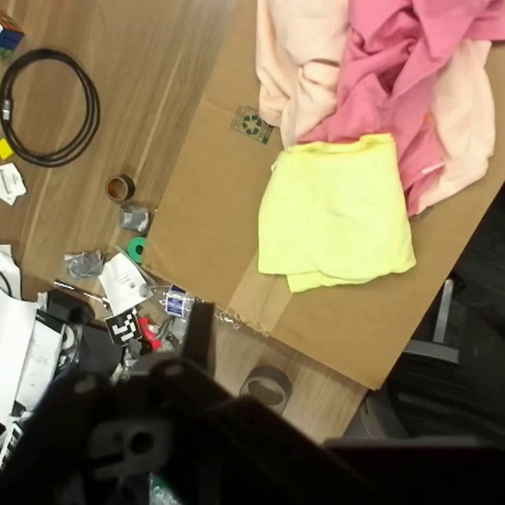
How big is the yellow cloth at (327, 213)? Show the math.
Physical size ≈ 16.9 cm
Edge pixels: (258, 223), (404, 203)
Size in the image = √((404 - 258)² + (223 - 203)²) = 147 px
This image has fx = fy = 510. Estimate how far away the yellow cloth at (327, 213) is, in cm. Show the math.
Distance = focal length × physical size / size in the image = 510 × 16.9 / 147 = 58.6 cm
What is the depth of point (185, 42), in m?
0.889
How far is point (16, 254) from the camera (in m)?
1.070
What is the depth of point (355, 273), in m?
0.577
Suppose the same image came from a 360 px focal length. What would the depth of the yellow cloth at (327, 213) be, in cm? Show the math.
Distance = focal length × physical size / size in the image = 360 × 16.9 / 147 = 41.4 cm
